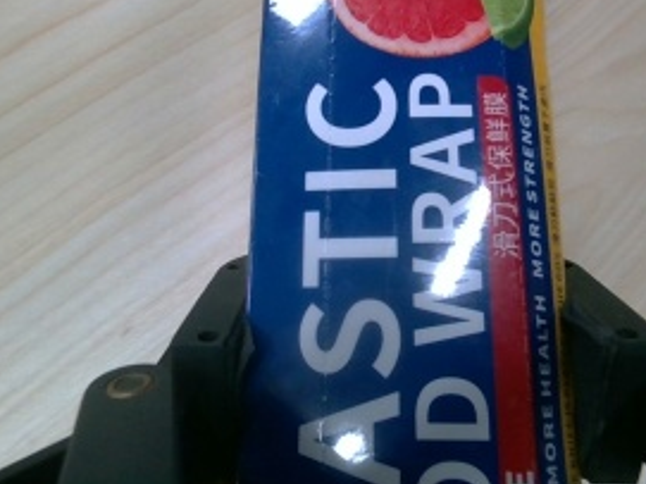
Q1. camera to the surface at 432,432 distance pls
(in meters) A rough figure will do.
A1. Depth: 0.07 m.

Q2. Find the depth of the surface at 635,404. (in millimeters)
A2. Somewhere near 69 mm.

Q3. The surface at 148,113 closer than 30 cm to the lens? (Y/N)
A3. Y

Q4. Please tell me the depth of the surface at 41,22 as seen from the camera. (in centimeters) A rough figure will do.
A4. 15 cm.

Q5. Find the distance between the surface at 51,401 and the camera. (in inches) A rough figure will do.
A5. Somewhere near 5 in.

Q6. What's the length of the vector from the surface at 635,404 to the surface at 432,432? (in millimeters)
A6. My estimate is 29 mm.

